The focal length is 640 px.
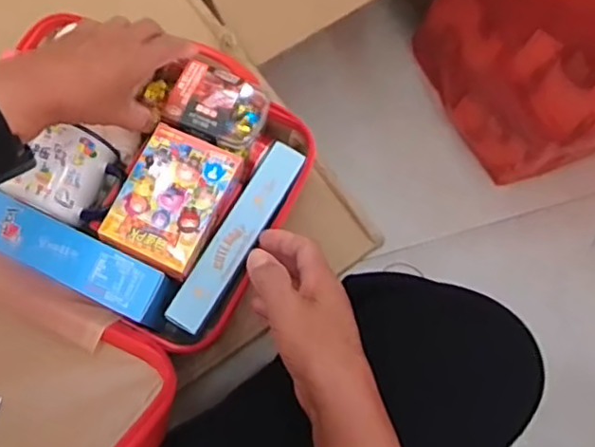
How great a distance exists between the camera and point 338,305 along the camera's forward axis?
1.458ft

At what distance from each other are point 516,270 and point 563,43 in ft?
1.186

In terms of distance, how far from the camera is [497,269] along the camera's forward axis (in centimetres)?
101.5

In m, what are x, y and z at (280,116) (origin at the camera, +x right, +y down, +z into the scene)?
(-0.019, -0.096, 0.578)

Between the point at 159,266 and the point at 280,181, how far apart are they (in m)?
0.129

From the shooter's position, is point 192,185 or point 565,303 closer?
point 192,185

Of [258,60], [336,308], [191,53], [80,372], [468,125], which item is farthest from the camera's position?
[468,125]

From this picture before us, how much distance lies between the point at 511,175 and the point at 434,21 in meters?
0.245

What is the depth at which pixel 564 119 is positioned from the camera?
808 millimetres

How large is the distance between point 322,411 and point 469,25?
656 mm

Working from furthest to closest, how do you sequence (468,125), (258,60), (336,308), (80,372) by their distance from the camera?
(468,125), (258,60), (80,372), (336,308)

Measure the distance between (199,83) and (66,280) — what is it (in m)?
0.205

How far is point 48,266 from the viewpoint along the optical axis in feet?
1.658

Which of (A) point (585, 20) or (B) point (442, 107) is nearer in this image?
(A) point (585, 20)

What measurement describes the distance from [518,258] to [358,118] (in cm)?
31.5

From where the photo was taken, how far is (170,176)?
52.5cm

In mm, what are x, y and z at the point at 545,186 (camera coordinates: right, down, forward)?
(344, -53, 991)

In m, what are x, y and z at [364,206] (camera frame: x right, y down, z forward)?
(0.092, -0.026, 0.997)

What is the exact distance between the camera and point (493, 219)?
100.2cm

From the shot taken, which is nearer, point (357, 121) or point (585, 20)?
point (585, 20)

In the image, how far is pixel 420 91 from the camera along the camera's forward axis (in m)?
1.012

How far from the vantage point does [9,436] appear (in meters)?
0.449

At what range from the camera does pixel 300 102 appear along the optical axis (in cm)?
100.7
